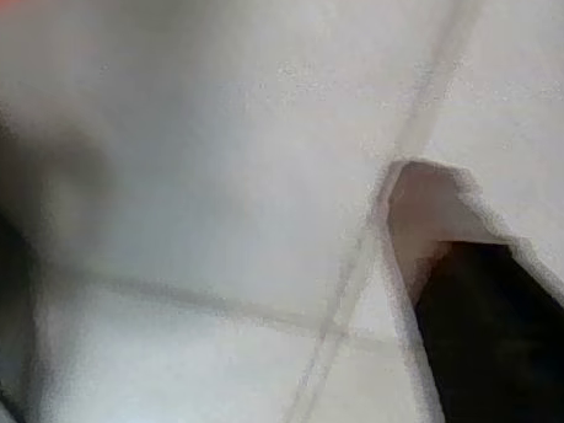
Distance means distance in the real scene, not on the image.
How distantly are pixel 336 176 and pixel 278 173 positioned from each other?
0.140ft

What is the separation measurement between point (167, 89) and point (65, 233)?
0.510ft

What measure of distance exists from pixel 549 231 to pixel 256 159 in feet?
0.742

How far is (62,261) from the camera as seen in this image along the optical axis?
2.155ft

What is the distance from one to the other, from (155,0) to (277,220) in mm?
198

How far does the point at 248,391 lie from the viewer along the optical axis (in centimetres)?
73.0

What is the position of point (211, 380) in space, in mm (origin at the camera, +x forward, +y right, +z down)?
(718, -65, 152)

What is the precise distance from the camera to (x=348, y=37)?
568 millimetres

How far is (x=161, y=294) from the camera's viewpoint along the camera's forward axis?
0.669 m

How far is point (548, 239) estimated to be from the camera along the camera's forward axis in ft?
2.153

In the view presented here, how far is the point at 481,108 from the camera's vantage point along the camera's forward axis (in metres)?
0.598

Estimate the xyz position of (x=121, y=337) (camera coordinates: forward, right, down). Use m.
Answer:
(0.696, -0.144, 0.112)

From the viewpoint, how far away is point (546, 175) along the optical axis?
0.628 m

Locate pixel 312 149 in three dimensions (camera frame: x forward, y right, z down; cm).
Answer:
(61.0, 1.9, -4.6)

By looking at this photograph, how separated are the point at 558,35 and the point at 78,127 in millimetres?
336

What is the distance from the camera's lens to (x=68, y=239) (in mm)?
644

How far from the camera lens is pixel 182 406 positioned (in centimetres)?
73.3

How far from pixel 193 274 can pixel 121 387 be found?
0.150 m
